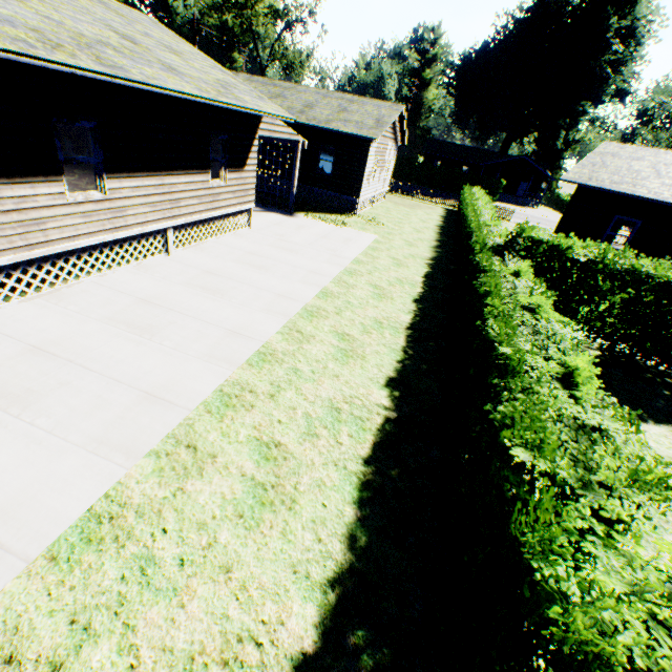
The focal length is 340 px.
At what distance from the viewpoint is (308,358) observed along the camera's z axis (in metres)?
7.51

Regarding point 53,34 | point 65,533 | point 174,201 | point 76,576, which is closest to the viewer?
point 76,576

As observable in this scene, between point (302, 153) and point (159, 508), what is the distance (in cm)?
2184

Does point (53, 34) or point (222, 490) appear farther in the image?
point (53, 34)

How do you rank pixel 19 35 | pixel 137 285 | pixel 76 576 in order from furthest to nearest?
pixel 137 285 → pixel 19 35 → pixel 76 576

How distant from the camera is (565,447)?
3.68 metres

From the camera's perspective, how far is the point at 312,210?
20.7 m

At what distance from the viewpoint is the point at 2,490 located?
4.03 metres

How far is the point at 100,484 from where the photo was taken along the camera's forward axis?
4309mm

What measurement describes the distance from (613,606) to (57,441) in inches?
246

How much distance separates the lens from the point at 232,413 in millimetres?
5742

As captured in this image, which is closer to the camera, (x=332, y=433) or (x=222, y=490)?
(x=222, y=490)

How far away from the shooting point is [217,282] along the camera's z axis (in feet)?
32.4

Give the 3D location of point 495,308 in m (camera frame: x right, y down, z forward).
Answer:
(3.21, -0.56, 6.78)

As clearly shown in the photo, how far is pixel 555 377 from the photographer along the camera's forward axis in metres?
5.11

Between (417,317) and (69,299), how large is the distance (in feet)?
29.7

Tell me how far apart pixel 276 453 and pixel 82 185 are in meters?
13.2

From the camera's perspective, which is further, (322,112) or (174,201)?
(322,112)

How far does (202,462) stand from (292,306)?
213 inches

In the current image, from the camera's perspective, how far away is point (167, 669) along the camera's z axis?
3.04 meters

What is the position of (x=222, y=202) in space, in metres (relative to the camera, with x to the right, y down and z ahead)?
(-4.25, -4.99, 12.52)

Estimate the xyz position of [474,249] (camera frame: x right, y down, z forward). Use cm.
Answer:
(497, -312, 1209)

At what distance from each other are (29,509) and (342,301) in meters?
8.10
